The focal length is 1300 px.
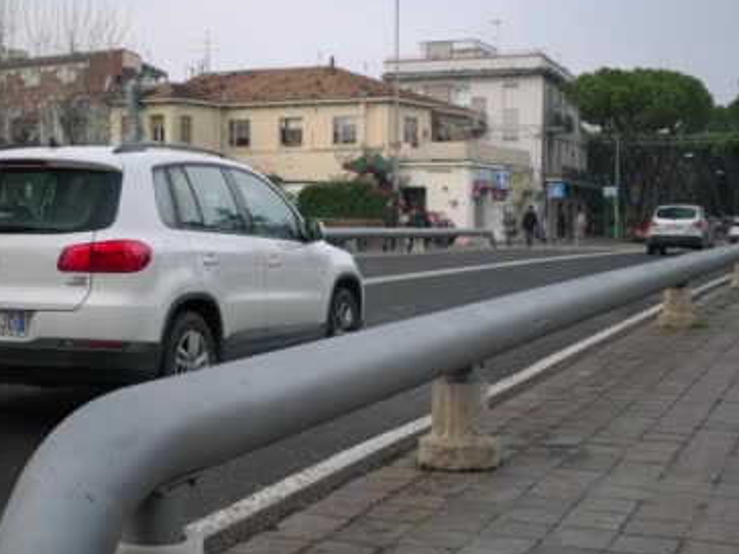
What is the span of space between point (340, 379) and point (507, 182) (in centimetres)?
6766

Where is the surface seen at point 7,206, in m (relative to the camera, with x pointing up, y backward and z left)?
(0.42, -7.67, 2.15)

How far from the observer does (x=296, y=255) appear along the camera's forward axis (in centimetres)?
931

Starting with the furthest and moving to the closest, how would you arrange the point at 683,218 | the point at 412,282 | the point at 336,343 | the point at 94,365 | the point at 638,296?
the point at 683,218 > the point at 412,282 > the point at 638,296 > the point at 94,365 > the point at 336,343

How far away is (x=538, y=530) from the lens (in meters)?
5.30

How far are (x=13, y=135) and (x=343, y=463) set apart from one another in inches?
1536

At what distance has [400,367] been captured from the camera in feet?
17.2

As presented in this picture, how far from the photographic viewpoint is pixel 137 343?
7.34m

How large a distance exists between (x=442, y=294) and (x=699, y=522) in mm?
12946

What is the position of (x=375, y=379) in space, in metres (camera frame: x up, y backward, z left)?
(-0.40, -4.98, -0.02)

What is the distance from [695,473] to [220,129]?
6171 cm

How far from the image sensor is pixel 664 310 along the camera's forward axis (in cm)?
1437

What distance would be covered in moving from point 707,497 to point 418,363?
1.55m

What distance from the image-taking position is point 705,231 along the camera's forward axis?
41687mm

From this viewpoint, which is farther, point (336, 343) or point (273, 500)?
point (273, 500)

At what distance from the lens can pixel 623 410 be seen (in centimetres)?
845

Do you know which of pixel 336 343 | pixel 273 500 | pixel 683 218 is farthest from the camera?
pixel 683 218

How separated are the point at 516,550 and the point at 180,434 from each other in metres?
2.16

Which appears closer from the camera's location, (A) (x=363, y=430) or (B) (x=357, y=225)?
(A) (x=363, y=430)

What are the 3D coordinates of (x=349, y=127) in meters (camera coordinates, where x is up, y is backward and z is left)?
(7.57, -65.72, 1.03)

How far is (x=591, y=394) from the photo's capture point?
9.19 m

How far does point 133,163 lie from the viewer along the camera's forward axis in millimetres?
7856
